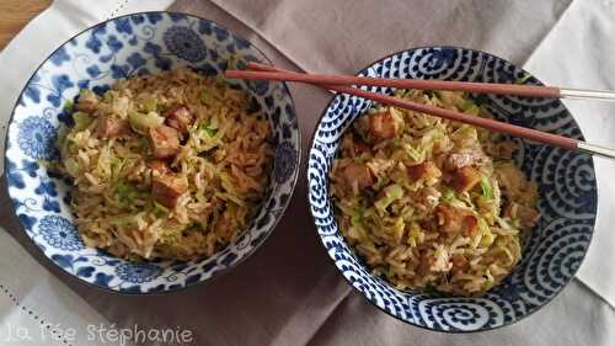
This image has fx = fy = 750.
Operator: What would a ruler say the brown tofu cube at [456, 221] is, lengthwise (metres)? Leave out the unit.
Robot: 0.023
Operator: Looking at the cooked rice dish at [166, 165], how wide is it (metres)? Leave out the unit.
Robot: 0.107
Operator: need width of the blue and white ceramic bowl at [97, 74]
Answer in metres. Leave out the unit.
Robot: 0.158
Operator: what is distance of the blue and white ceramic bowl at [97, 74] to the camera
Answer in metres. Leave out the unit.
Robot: 0.429
